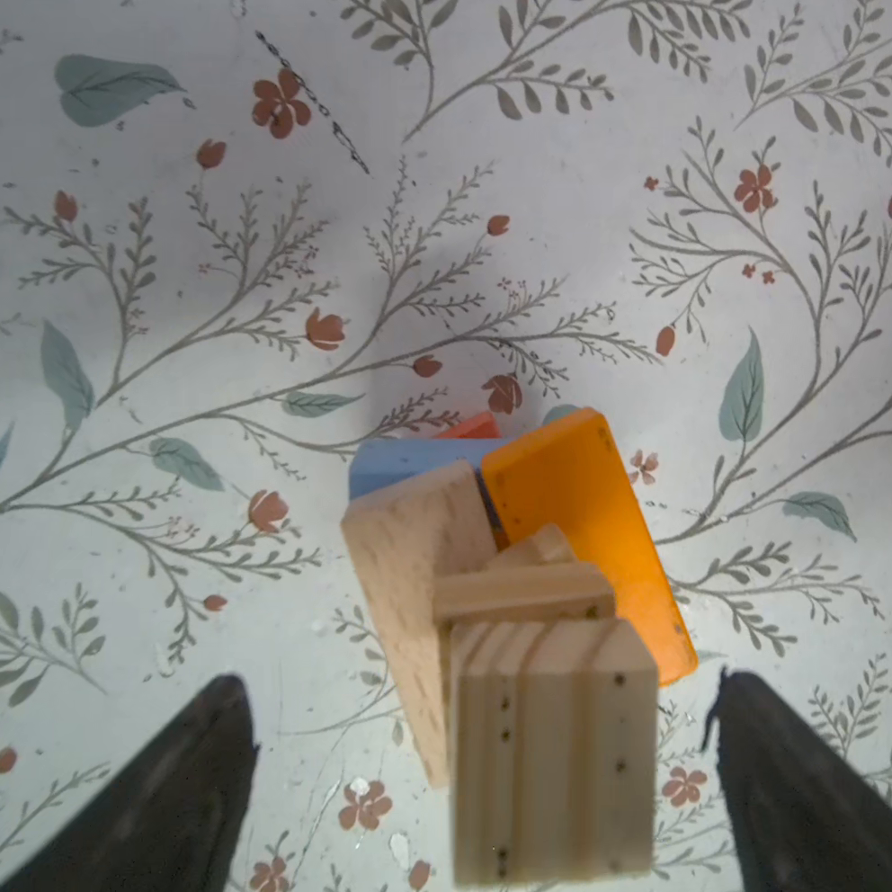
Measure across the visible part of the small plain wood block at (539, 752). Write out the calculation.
Real span ≈ 2.8 cm
Edge pixels: (453, 753), (656, 751)
Apparent span = √((656 - 453)² + (753 - 751)²) = 203 px
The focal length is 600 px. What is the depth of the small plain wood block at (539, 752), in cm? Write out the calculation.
Distance = focal length · real span / apparent span = 600 · 2.8 / 203 = 8.3 cm
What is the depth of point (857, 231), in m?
0.191
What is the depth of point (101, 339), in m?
0.173
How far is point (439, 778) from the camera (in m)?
0.129
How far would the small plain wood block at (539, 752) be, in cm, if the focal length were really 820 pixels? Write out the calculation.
Distance = focal length · real span / apparent span = 820 · 2.8 / 203 = 11.3 cm
